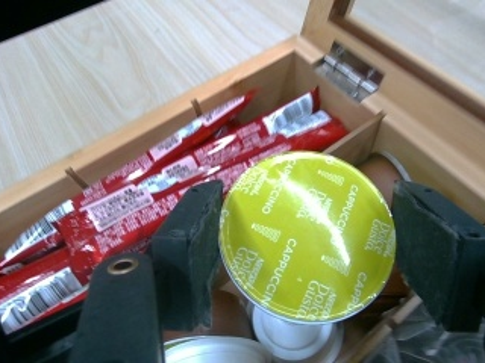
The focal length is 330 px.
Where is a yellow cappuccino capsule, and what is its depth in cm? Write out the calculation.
Pixel: (306, 233)
Opposite edges: (220, 236), (394, 236)
Span in the image = 394 - 220 = 174 px
Physical span ≈ 4.5 cm
Distance from the camera = focal length · physical span / span in the image = 330 · 4.5 / 174 = 8.5 cm
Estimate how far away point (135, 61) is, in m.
0.310
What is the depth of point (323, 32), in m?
0.191
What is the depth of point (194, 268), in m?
0.069
